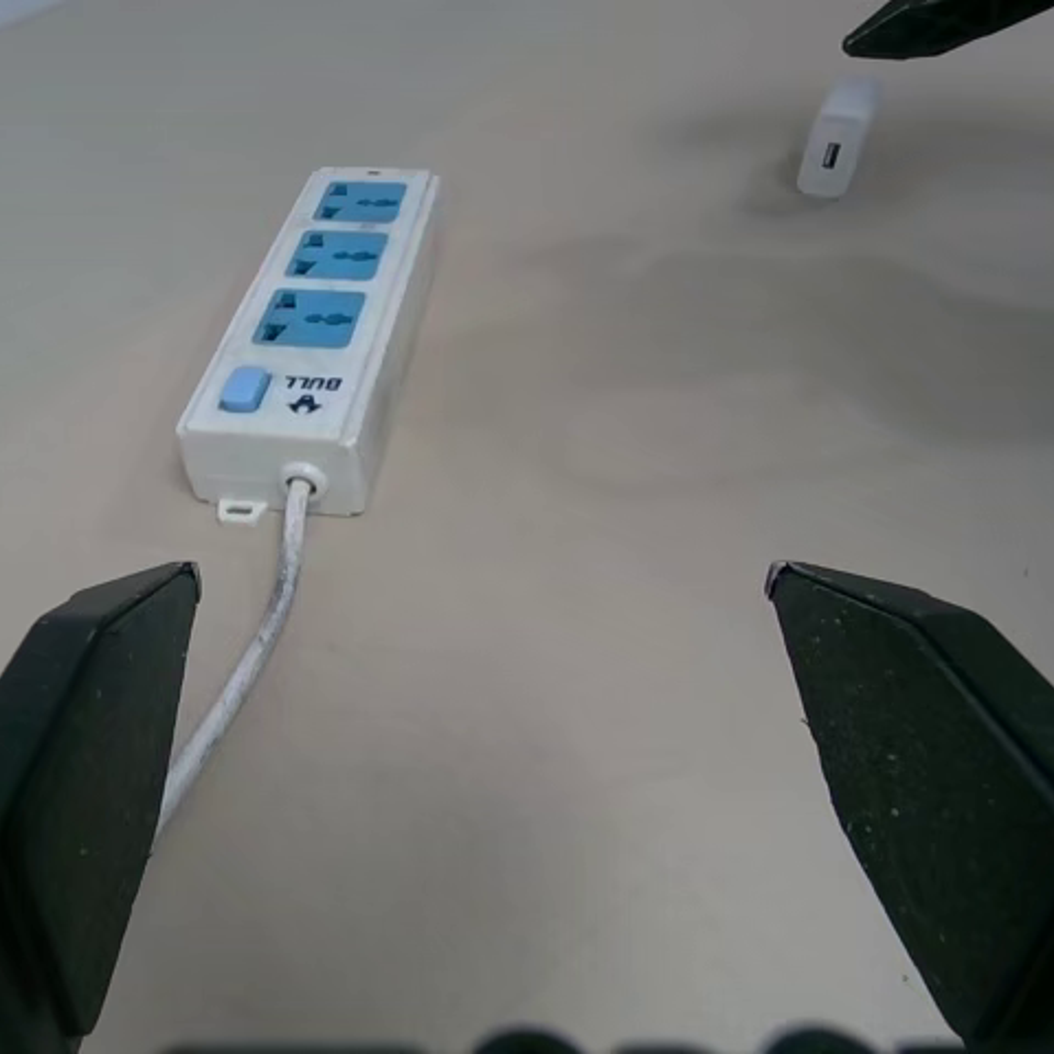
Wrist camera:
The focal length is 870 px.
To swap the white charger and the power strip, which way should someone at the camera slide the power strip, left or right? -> Right.
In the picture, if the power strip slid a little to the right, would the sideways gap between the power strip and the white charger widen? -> No.
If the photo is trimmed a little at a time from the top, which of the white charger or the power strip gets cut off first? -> The white charger.
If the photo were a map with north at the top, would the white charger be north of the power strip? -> Yes.
